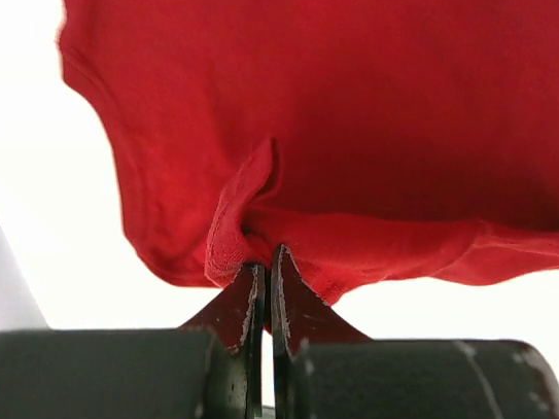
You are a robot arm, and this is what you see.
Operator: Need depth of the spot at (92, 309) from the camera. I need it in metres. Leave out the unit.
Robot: 0.451
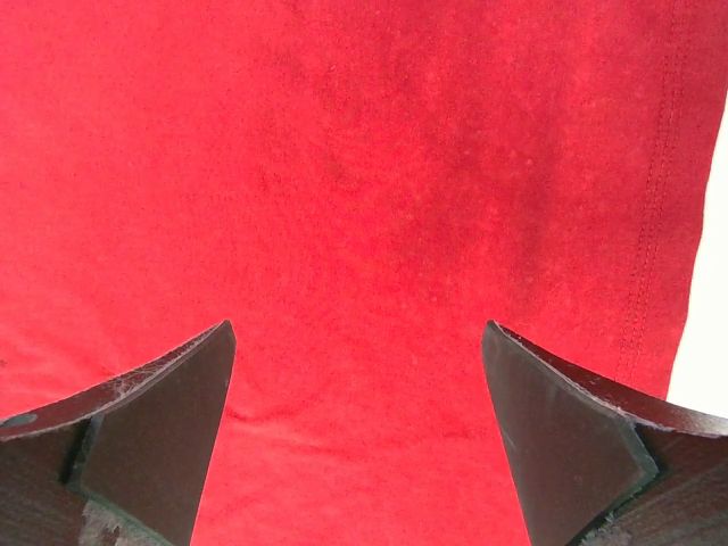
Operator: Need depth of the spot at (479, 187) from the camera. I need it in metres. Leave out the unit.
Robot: 0.213
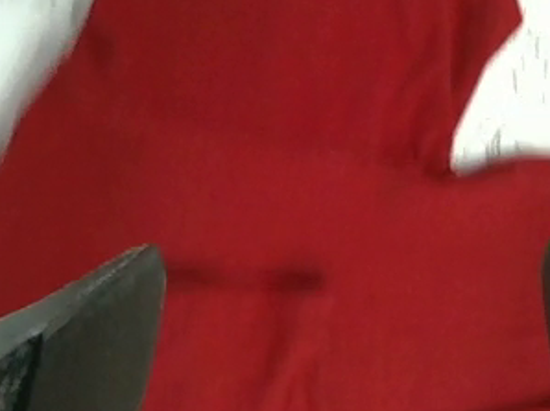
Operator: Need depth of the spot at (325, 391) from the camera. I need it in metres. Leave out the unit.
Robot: 0.387
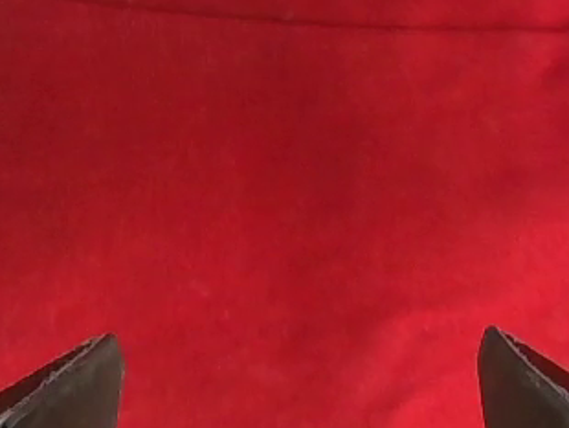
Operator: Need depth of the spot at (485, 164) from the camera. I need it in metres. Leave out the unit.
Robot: 0.209
